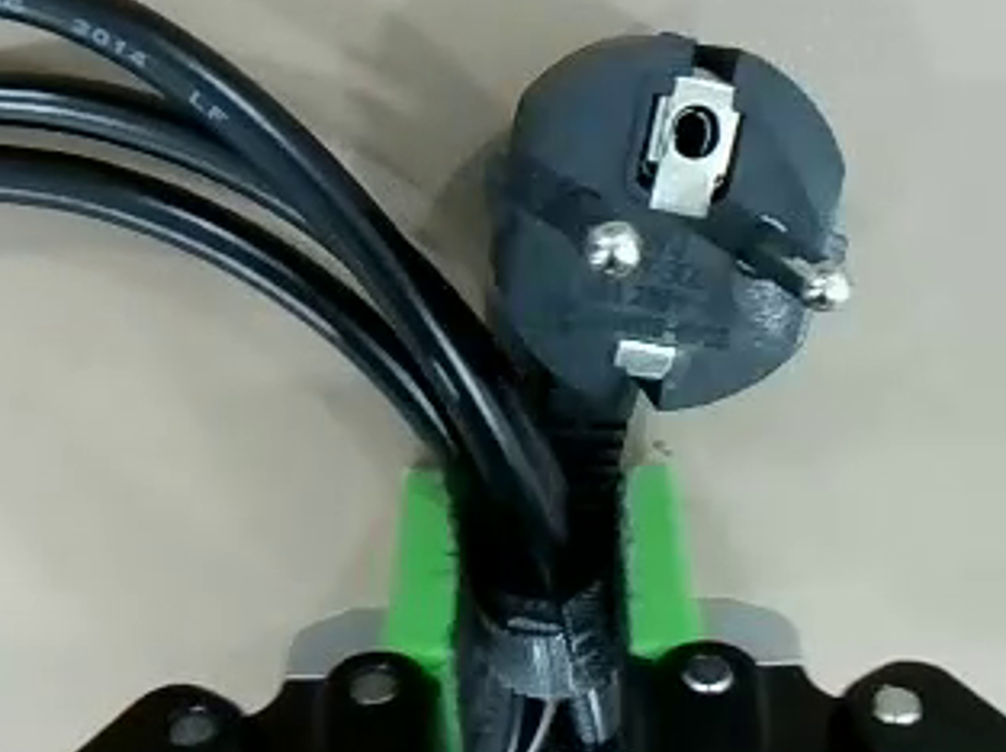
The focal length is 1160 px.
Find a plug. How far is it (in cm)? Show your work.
Position in the image: (666, 226)
Opposite edges: (493, 231), (840, 219)
Size in pixels = √((840 - 493)² + (231 - 219)²) = 347 px
Actual size ≈ 3.4 cm
Distance = focal length · actual size / size in pixels = 1160 · 3.4 / 347 = 11.4 cm
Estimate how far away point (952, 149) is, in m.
0.149
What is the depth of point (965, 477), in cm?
16.5
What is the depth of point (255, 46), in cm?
13.2
